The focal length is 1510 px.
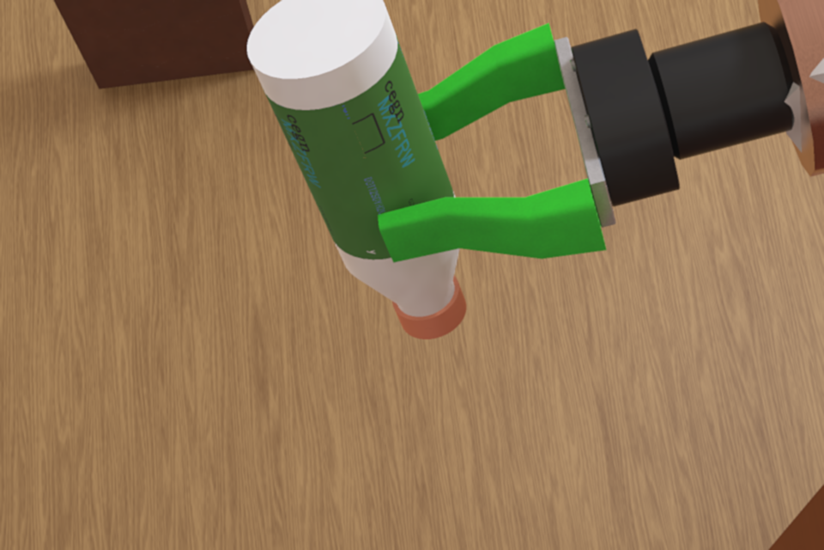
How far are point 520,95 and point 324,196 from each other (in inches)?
4.03

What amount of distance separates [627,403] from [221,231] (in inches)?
20.14

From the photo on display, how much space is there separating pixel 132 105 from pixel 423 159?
4.348ft

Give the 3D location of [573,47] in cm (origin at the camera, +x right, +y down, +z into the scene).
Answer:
(6.3, -8.9, 59.2)

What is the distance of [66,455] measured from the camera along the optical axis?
66.52 inches

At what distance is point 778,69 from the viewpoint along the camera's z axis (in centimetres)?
56.1

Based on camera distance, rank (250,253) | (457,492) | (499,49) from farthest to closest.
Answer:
(250,253) → (457,492) → (499,49)

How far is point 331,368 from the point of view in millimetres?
1710

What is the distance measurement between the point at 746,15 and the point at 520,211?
54.09 inches

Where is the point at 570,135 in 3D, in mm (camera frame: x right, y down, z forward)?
(188, -166, 1800)

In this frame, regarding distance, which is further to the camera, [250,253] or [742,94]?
[250,253]

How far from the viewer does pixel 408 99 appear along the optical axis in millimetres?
561

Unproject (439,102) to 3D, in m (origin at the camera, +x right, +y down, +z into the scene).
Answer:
(0.011, -0.070, 0.614)

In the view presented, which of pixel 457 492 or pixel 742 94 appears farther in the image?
pixel 457 492

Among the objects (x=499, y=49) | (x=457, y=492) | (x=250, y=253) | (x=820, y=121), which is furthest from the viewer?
(x=250, y=253)

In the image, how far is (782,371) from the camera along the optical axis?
1680 mm

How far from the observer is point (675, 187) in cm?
57.9

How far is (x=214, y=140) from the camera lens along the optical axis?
1.823 m

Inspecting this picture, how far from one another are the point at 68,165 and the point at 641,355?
2.355 ft

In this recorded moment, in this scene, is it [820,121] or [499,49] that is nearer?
[820,121]

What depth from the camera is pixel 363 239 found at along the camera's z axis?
0.591m

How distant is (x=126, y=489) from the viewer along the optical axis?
167.2 centimetres

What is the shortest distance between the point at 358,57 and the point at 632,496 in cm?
118.0
